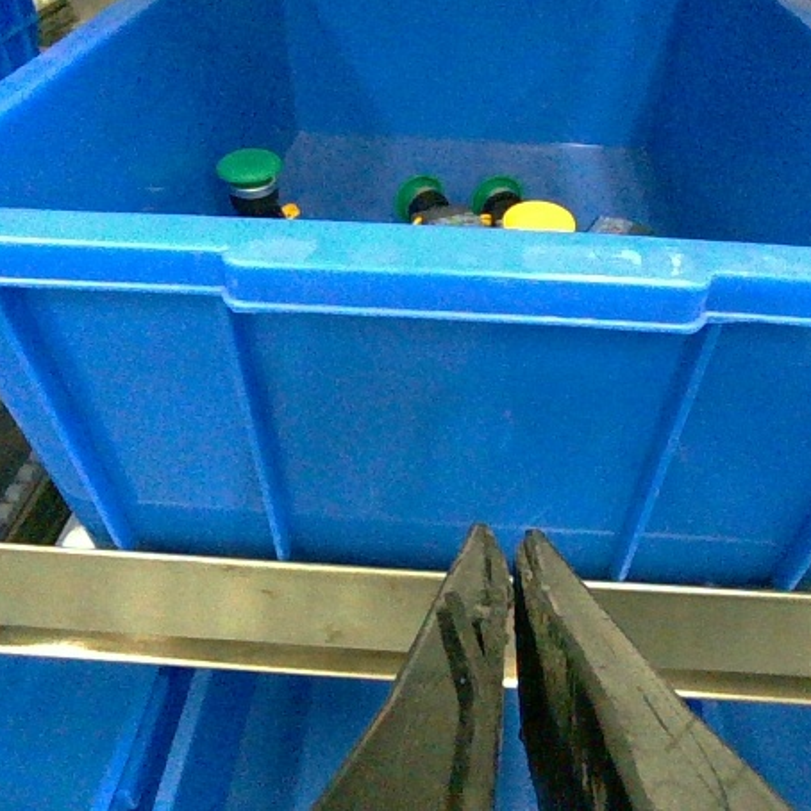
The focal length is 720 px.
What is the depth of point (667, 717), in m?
0.07
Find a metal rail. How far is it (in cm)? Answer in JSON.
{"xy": [710, 622], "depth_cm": 26.9}
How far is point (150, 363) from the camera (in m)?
0.22
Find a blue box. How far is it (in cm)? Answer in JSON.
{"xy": [697, 401], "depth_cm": 21.5}
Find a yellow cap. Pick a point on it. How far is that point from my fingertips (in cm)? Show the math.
Where the fingertips would meet: pixel (497, 543), depth ≈ 10.2 cm
Yellow cap: pixel (531, 213), depth ≈ 40.6 cm
Forward = object depth - fingertip depth = 40.6 - 10.2 = 30.4 cm
Right of the fingertips ≈ 4.6 cm
Down from the fingertips ≈ -12.3 cm
Straight-line distance = sqrt(forward^2 + right^2 + down^2) = sqrt(30.4^2 + 4.6^2 + (-12.3)^2) = 33.1 cm
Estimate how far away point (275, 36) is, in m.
0.55
